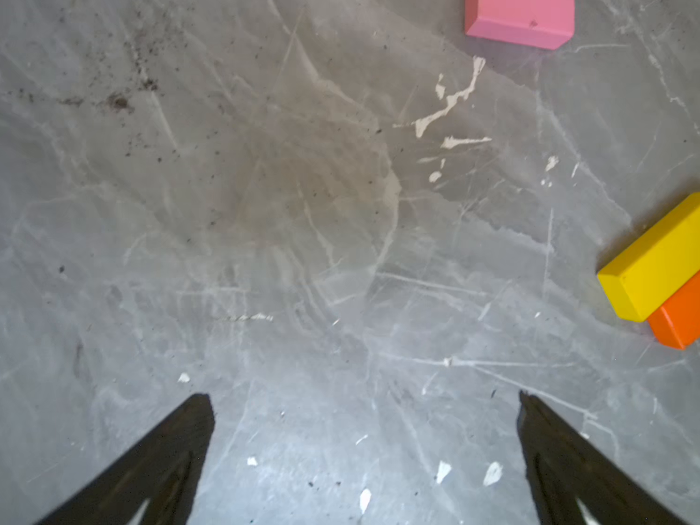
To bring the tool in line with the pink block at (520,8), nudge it right.
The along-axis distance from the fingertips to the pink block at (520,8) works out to 6 inches.
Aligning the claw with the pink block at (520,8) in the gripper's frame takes 3 inches right and 4 inches up.
